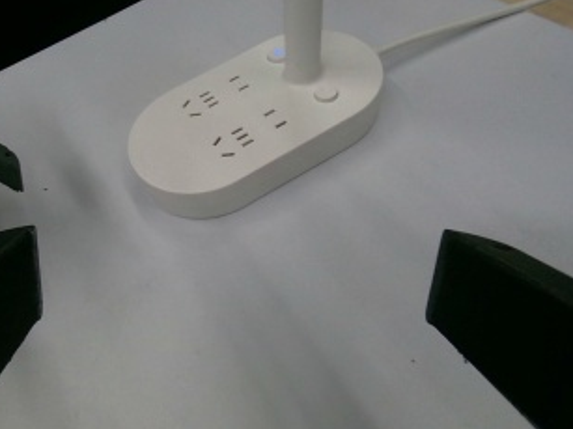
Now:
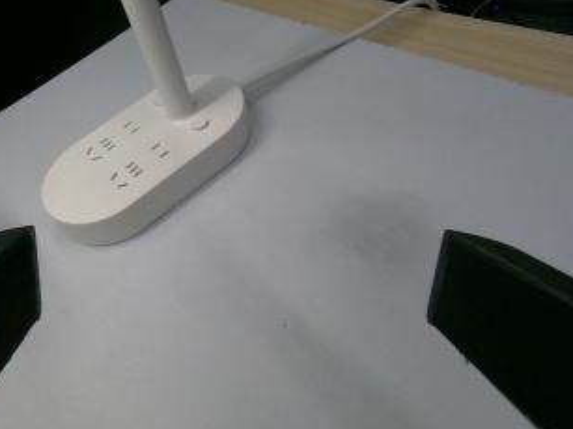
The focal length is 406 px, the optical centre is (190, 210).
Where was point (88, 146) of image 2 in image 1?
[185, 97]
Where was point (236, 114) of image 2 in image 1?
[372, 91]
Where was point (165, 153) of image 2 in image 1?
[281, 124]
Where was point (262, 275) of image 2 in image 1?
[385, 291]
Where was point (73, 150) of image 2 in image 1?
[166, 99]
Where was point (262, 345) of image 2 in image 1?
[381, 378]
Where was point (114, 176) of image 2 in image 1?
[217, 141]
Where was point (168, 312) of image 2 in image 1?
[267, 313]
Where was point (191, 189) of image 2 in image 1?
[302, 170]
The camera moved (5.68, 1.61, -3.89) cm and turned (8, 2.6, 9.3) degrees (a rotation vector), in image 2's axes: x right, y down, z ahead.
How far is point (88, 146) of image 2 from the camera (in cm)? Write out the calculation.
In image 1: (185, 97)
Lens distortion: small
With the camera's turn undone = (185, 97) rotated by (-8, -2.6, -9.3) degrees = (154, 159)
Parallax in x = 154 − 88 = 66 px
Pixels from centre = 154 − 190 = -36 px
Depth = (focal length × move right − pixels from centre × move ahead) / parallax = (406 × 5.68 − (-36) × (-3.89)) / 66 = (2306.08 − 140.04) / 66 = 2166.04 / 66 = 32.8 cm
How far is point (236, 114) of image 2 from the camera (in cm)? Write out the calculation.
In image 1: (372, 91)
Lens distortion: small
With the camera's turn undone = (372, 91) rotated by (-8, -2.6, -9.3) degrees = (329, 127)
Parallax in x = 329 − 236 = 93 px
Pixels from centre = 329 − 190 = 139 px
Depth = (focal length × move right − pixels from centre × move ahead) / parallax = (406 × 5.68 − 139 × (-3.89)) / 93 = (2306.08 − (-540.71)) / 93 = 2846.79 / 93 = 30.6 cm
